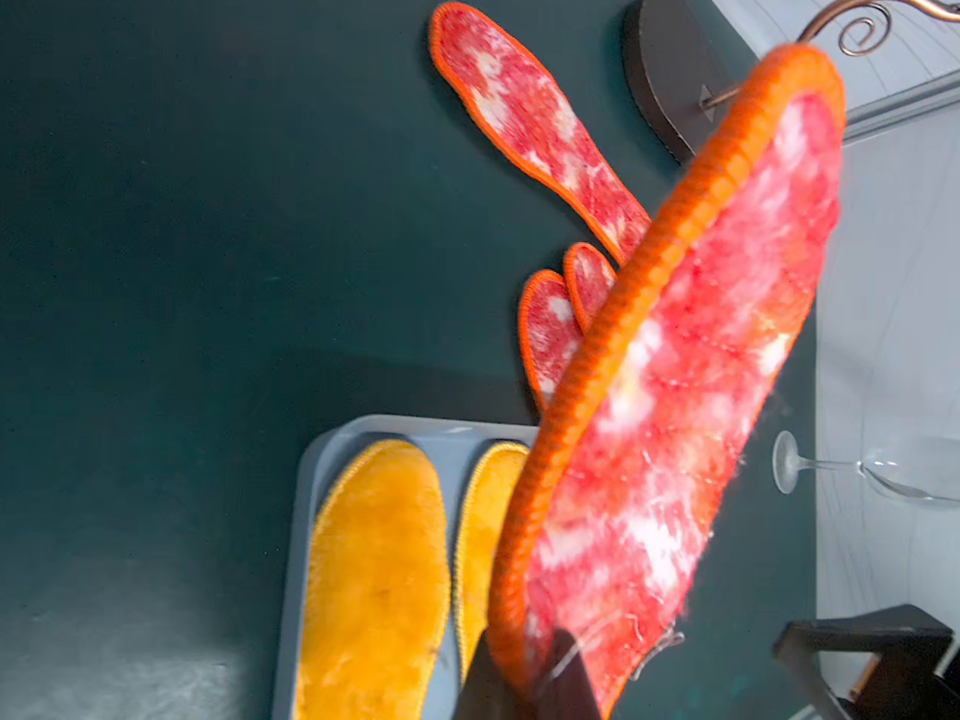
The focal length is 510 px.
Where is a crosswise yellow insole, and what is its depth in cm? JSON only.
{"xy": [378, 580], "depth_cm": 24.5}
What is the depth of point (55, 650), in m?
0.179
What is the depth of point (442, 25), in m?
0.292
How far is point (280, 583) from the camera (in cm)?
22.7
